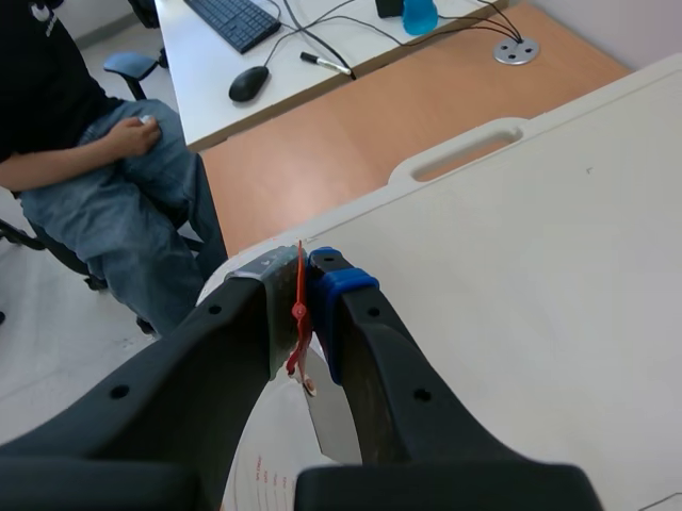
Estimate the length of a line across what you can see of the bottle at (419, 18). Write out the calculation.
True size: about 6.8 cm
Edge pixels: (402, 18), (437, 18)
Apparent size = 437 - 402 = 35 px
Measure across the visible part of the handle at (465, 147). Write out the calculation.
True size: about 13.7 cm
Edge pixels: (390, 183), (526, 120)
Apparent size = sqrt((526 - 390)^2 + (183 - 120)^2) = 150 px
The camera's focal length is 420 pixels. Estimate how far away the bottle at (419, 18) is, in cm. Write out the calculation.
Depth = focal length * true size / apparent size = 420 * 6.8 / 35 = 81.6 cm
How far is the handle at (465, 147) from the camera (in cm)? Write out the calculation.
Depth = focal length * true size / apparent size = 420 * 13.7 / 150 = 38.4 cm
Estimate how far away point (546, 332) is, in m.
0.277
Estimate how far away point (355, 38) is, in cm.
85.0
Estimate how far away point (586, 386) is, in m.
0.256
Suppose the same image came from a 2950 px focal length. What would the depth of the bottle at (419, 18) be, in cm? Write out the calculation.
Depth = focal length * true size / apparent size = 2950 * 6.8 / 35 = 573.1 cm
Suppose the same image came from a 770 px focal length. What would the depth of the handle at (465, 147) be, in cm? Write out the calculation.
Depth = focal length * true size / apparent size = 770 * 13.7 / 150 = 70.3 cm
